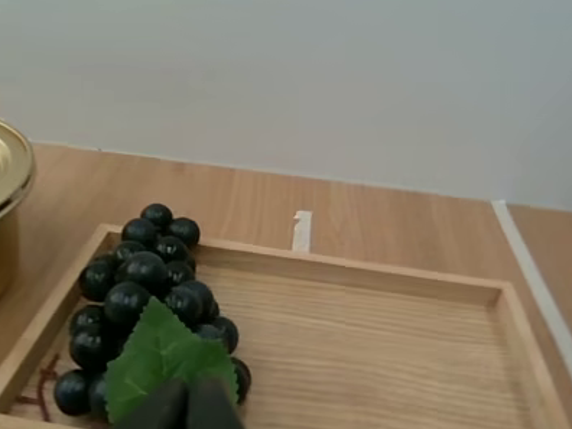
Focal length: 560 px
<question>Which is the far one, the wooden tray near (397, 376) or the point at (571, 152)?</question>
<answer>The point at (571, 152)</answer>
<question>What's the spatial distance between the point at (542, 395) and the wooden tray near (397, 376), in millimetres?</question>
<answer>About 69 millimetres</answer>
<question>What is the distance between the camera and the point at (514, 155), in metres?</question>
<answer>About 0.47 metres</answer>
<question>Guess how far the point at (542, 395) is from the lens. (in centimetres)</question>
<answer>About 27 centimetres</answer>
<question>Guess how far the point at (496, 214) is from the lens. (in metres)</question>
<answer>About 0.47 metres</answer>
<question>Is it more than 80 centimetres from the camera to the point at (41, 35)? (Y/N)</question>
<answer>N</answer>
